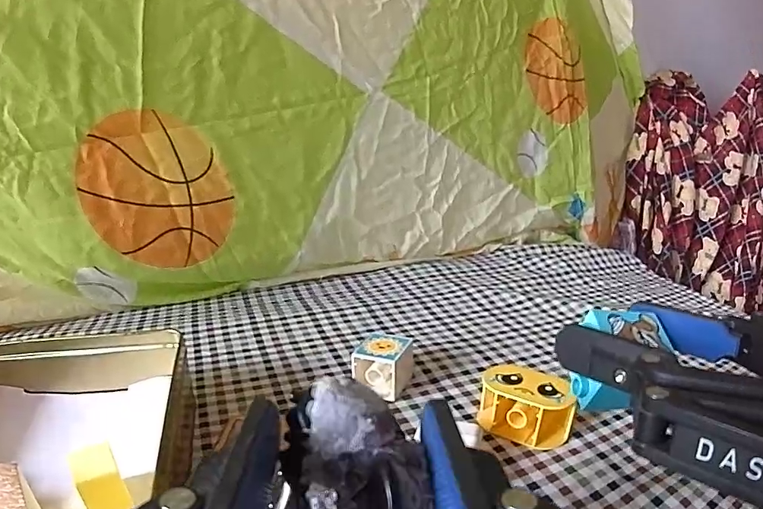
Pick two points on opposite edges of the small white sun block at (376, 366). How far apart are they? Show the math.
Real size ≈ 4.5 cm
Edges: (350, 363), (413, 371)
Size in the image = √((413 - 350)² + (371 - 363)²) = 64 px
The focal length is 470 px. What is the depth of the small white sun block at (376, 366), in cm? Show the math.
Depth = focal length × real size / size in the image = 470 × 4.5 / 64 = 33.0 cm
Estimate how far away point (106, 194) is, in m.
0.385
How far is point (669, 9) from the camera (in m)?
0.642
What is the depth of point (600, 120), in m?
0.660
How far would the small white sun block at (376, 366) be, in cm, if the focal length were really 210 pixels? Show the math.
Depth = focal length × real size / size in the image = 210 × 4.5 / 64 = 14.8 cm
